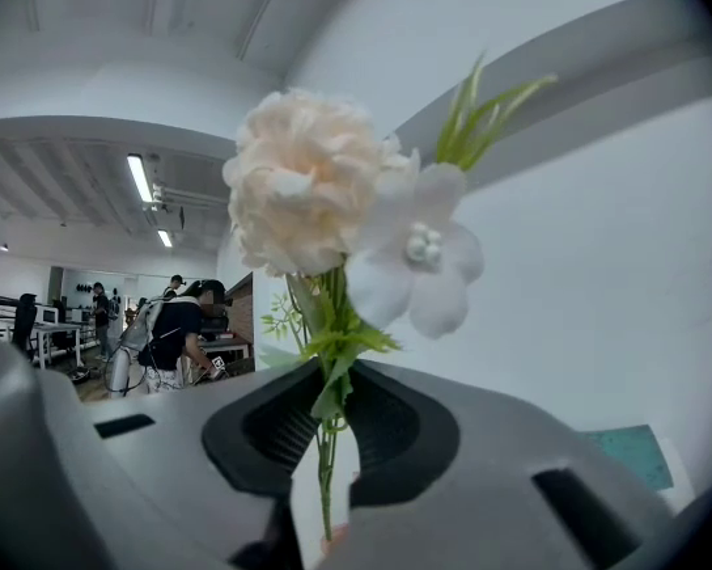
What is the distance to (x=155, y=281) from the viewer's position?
12.514ft

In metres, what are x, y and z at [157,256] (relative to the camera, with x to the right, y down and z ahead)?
(-5.498, -0.661, 3.880)

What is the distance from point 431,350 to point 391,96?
25.69 inches

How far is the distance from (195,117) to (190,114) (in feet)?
0.14

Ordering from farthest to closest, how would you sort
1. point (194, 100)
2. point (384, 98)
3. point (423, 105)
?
point (194, 100), point (384, 98), point (423, 105)

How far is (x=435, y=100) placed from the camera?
0.944 feet

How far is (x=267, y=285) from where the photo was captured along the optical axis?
0.92 meters

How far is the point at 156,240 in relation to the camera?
3.84m

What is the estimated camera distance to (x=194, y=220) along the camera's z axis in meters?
3.42

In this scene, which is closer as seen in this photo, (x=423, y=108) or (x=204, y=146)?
(x=423, y=108)

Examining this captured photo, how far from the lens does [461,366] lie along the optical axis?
17.38 inches

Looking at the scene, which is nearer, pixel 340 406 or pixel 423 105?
pixel 340 406

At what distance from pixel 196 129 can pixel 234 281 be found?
1856 mm

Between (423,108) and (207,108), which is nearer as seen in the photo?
(423,108)

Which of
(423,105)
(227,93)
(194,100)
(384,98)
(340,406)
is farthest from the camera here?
(227,93)

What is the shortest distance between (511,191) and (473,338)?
330 millimetres

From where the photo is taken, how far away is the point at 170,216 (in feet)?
9.17

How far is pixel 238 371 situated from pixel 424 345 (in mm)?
1525

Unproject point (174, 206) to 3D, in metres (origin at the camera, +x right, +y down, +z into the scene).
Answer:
(-3.194, -1.330, 2.463)

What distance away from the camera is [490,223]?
15.09 inches

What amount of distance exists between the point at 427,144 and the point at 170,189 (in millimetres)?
3546

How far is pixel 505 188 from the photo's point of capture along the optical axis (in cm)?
34.6

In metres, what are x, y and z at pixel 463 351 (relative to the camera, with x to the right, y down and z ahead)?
(0.256, 0.161, 0.439)
